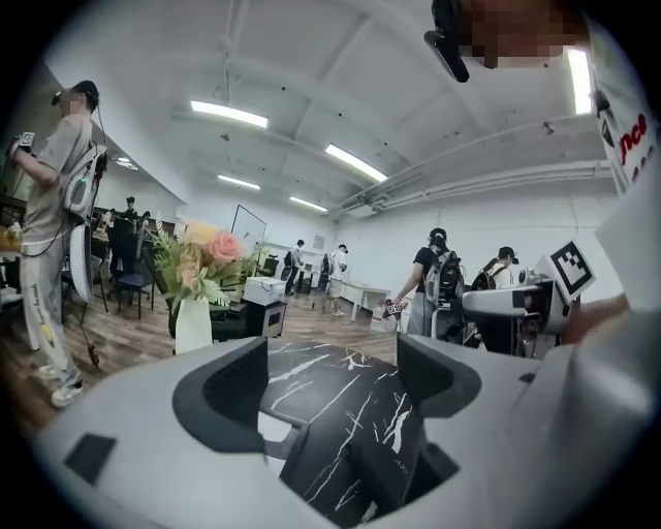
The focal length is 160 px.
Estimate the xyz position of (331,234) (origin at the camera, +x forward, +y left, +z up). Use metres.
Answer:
(5.816, 0.064, 1.080)

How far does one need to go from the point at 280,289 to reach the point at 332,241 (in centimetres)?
424.7

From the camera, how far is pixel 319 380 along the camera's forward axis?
1.215ft

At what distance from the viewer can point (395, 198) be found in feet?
10.864

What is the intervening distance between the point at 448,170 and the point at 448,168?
4.8cm

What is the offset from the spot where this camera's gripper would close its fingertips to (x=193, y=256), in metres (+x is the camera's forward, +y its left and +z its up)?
(0.049, 0.185, 0.061)

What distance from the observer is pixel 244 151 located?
10.029 feet

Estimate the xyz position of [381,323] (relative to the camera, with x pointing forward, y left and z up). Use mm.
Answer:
(2804, -942, -1187)

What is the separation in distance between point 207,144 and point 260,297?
4.197m

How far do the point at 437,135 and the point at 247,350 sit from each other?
3.649 m

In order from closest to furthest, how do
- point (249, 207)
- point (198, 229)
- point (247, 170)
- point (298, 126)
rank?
point (198, 229) < point (298, 126) < point (247, 170) < point (249, 207)

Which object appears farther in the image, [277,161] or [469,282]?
[277,161]

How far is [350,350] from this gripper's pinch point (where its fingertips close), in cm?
57.0

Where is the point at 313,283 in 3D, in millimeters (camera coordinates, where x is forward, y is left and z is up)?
(5527, 693, -766)

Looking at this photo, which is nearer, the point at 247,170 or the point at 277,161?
the point at 277,161

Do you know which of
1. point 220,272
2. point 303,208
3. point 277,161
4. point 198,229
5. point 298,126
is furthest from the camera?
point 303,208

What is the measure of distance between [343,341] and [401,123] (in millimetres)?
3717

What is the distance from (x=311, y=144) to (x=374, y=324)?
3.986m

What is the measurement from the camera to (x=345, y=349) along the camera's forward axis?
0.585 metres

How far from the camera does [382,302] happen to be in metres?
2.967

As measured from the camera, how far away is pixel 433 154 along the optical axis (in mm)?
2376

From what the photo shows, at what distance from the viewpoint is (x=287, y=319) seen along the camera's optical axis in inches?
97.74

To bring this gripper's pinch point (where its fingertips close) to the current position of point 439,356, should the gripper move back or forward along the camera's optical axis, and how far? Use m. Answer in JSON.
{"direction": "back", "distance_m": 0.059}

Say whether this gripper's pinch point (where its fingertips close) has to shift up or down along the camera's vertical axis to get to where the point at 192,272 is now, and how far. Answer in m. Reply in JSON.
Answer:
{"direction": "up", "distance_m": 0.040}

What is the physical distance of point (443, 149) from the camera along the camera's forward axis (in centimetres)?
217.8

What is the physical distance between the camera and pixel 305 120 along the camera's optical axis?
220.2cm

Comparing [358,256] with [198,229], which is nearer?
[198,229]
